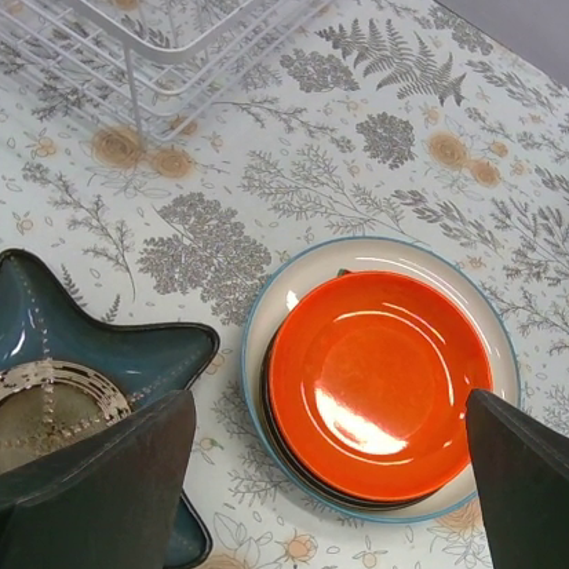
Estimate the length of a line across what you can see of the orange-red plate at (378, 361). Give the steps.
Physical size ≈ 14.9 cm
Opposite edges: (345, 492), (408, 278)
Apparent size = √((408 - 345)² + (492 - 278)²) = 223 px
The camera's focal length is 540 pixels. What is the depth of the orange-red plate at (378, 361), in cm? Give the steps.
Depth = focal length · physical size / apparent size = 540 · 14.9 / 223 = 36.1 cm
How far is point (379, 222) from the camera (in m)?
0.455
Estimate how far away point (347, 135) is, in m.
0.479
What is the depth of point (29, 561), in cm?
7.0
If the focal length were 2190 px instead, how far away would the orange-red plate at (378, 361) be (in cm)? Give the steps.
Depth = focal length · physical size / apparent size = 2190 · 14.9 / 223 = 146.3 cm
